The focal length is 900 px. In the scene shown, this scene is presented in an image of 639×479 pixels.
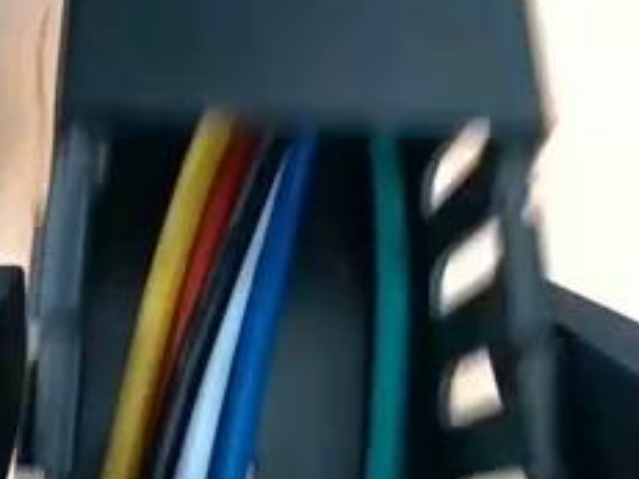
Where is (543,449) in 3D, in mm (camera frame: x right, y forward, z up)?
(21, 91, -20)

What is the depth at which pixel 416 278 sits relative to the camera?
0.109 metres

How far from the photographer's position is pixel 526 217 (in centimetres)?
9.3

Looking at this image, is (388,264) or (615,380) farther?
(388,264)

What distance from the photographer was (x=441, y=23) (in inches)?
3.69

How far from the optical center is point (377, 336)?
0.108 metres

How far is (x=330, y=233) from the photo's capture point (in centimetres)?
11.4

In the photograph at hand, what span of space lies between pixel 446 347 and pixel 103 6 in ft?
0.173

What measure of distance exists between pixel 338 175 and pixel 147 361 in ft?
0.114

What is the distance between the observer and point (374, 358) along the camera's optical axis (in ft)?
0.354

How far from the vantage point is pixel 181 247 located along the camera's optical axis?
10.1 centimetres

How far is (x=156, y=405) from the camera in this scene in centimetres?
9.9

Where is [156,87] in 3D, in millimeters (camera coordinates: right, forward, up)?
(-16, 86, 15)

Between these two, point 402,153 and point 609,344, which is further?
point 402,153

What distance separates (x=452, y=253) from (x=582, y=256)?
0.159 feet

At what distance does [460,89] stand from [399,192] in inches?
0.83

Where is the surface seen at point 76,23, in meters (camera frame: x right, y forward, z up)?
(-0.025, 0.089, 0.022)

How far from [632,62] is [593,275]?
1.55 inches

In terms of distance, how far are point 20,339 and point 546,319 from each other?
54 mm

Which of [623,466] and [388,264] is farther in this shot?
[388,264]

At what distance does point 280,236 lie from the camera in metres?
0.103
